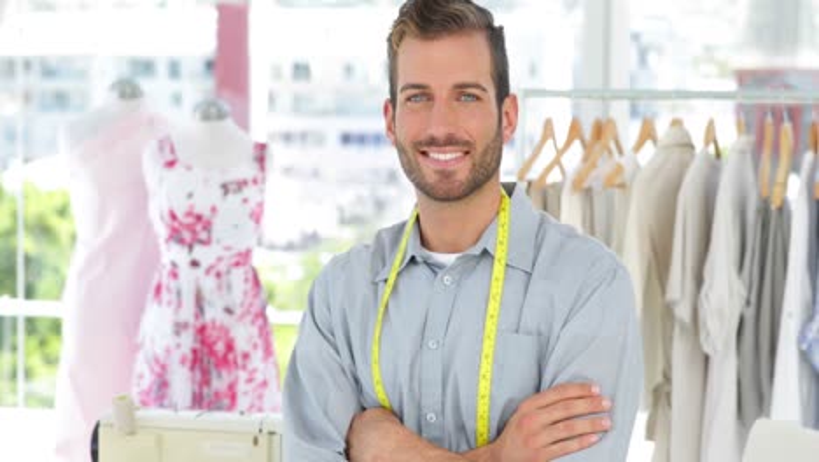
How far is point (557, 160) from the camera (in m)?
3.490
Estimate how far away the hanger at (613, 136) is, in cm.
346.1
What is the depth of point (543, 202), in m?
3.441
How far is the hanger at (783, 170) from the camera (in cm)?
318.6
